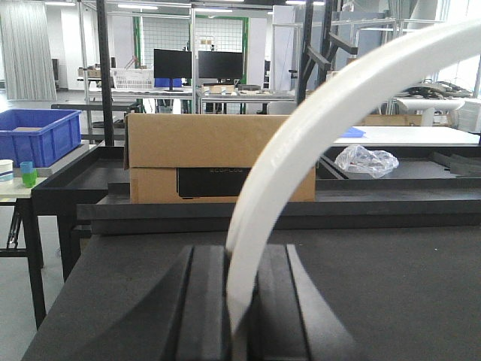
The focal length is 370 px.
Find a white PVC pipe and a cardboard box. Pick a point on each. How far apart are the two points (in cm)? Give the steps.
White PVC pipe: at (385, 71), depth ~ 8.1 cm
Cardboard box: at (188, 158), depth ~ 87.0 cm
Offset across the image ~ 13.7 cm
Depth offset = 87.0 - 8.1 = 78.9 cm
Total distance = sqrt(offset across the image**2 + depth offset**2) = sqrt(13.7**2 + 78.9**2) = 80.1 cm
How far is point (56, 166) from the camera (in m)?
1.392
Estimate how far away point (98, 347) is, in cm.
6.5
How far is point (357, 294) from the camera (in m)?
0.685
